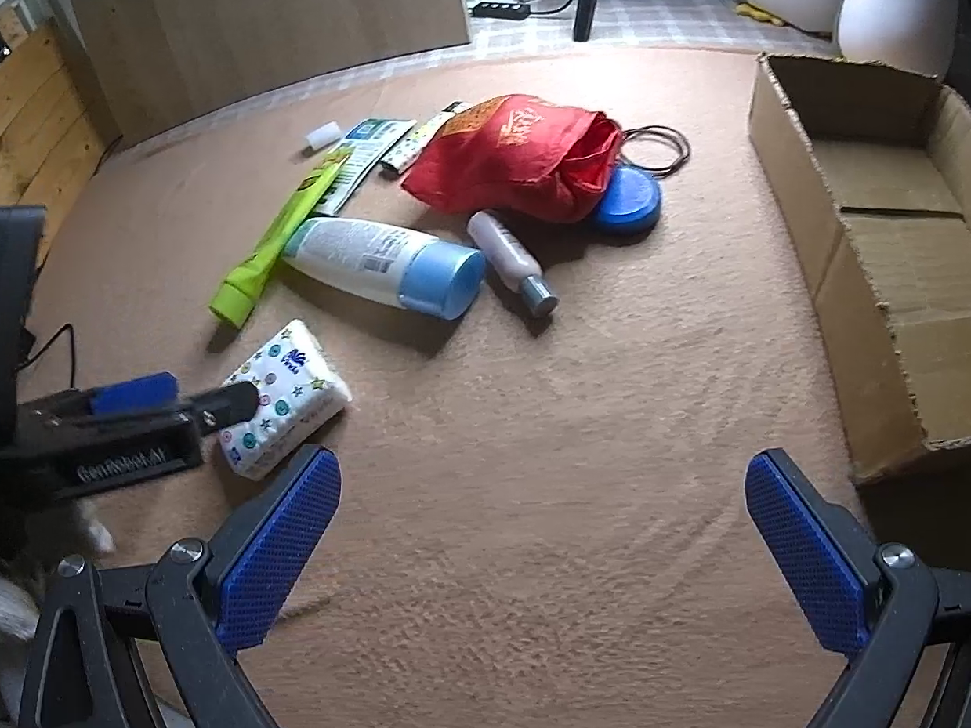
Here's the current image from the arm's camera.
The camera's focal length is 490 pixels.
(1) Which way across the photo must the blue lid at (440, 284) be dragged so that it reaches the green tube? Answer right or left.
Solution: left
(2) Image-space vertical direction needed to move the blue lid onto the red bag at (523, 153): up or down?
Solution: up
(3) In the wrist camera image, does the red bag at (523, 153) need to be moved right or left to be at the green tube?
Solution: left
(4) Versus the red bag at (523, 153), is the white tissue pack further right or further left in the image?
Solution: left
